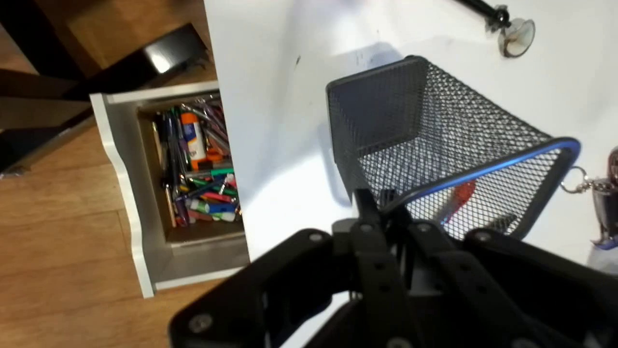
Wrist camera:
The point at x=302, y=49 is 0.000 m above the table.
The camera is 0.299 m above the table.
